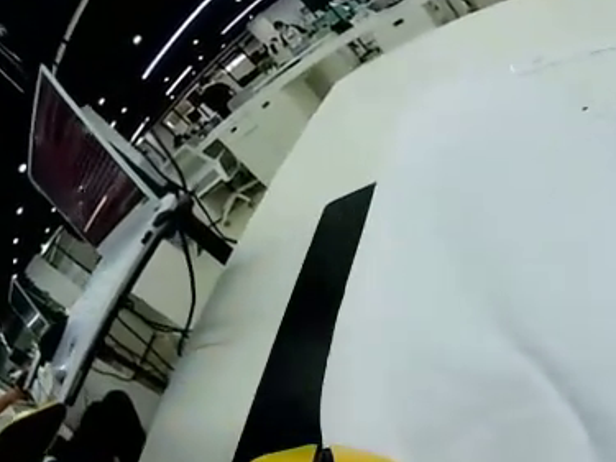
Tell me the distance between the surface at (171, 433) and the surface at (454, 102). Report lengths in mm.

499 mm

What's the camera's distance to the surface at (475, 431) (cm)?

12 cm

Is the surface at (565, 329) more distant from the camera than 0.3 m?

Nope

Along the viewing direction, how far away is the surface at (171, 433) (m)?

0.29 m

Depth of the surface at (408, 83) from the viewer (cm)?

56 cm

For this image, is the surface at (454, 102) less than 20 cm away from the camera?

Nope

